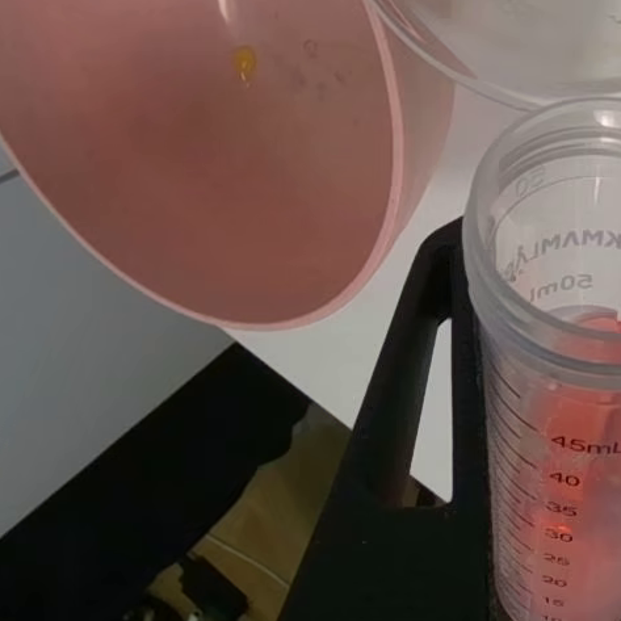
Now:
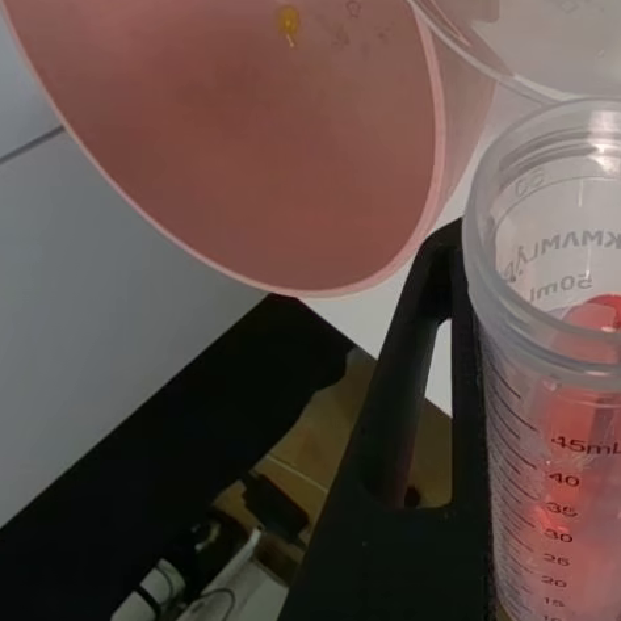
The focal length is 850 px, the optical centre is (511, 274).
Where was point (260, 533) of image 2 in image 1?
[197, 620]
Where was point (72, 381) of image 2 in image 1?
[4, 444]
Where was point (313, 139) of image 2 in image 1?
[267, 177]
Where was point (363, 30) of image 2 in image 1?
[319, 69]
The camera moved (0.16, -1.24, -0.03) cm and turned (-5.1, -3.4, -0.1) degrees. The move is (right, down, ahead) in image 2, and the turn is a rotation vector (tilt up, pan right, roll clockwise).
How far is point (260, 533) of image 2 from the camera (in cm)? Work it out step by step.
Same point in image 1: (197, 620)
Lens distortion: small
Without the rotation = (197, 620) rotated by (5.1, 3.4, 0.1) degrees = (261, 528)
Shift in y = 528 − 533 = -5 px, too small to triangulate
Depth by eye ≈ 272.8 cm
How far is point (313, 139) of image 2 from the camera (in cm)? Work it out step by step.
Same point in image 1: (267, 177)
Lens distortion: small
Without the rotation = (267, 177) rotated by (5.1, 3.4, 0.1) degrees = (318, 101)
Shift in y = 101 − 139 = -38 px
Pixels from centre = 101 − 274 = -173 px
Depth = (focal length × move down − pixels from centre × move ahead) ÷ shift = (850 × (-1.24) − (-173) × (-0.03)) ÷ (-38) = (-1054 − 5.19) ÷ (-38) = -1059.19 ÷ (-38) = 27.9 cm
